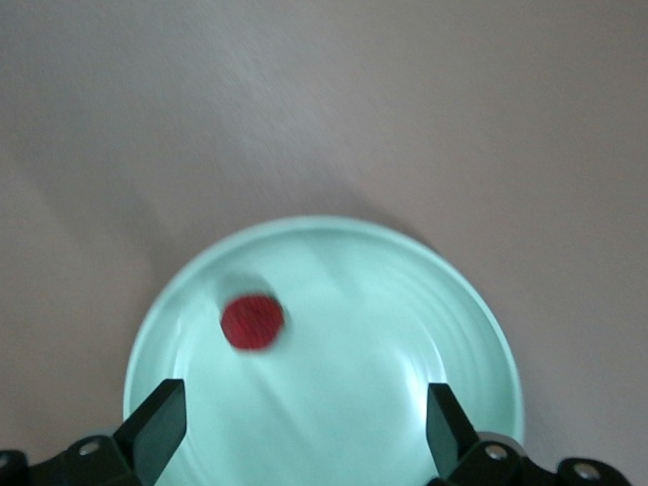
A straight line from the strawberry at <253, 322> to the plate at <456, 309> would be 4.0 inches long.
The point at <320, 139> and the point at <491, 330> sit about 5.2 inches from each other.
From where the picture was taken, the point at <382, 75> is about 8.6 inches away.
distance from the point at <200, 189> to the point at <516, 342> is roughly 7.6 inches
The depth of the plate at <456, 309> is 8.2 inches.
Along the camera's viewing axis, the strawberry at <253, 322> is 7.9 inches out.
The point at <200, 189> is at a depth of 8.9 inches.
